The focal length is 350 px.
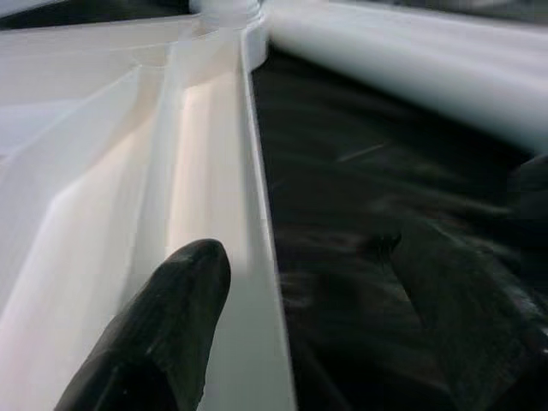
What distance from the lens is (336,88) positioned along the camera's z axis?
0.261 metres

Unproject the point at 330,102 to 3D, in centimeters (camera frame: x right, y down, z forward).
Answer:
(3.6, -7.3, 24.8)

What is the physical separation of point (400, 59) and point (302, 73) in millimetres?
79

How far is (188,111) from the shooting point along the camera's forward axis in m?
0.217

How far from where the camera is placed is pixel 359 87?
0.261 m

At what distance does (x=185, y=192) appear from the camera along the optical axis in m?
0.175

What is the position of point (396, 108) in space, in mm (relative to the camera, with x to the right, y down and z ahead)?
(81, -67, 240)

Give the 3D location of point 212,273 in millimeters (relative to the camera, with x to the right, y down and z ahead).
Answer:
(-16, 17, 85)

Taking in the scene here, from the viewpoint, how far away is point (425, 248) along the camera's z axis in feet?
0.280

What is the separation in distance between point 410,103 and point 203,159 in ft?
0.486

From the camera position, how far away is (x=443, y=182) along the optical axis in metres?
0.182

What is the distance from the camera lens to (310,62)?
0.288m

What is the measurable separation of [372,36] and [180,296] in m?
0.238

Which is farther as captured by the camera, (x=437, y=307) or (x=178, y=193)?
(x=178, y=193)

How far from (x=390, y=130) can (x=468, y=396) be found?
178mm

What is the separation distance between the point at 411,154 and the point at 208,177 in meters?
0.116

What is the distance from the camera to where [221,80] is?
0.803ft

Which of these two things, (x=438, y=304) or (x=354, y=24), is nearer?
(x=438, y=304)

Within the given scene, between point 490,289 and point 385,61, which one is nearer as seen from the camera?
point 490,289

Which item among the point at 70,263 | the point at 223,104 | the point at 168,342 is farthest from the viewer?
the point at 223,104

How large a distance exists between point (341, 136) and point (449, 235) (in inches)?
5.61

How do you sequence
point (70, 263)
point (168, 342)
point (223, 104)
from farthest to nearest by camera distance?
point (223, 104) → point (70, 263) → point (168, 342)

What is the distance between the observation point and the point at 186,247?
9.0 centimetres
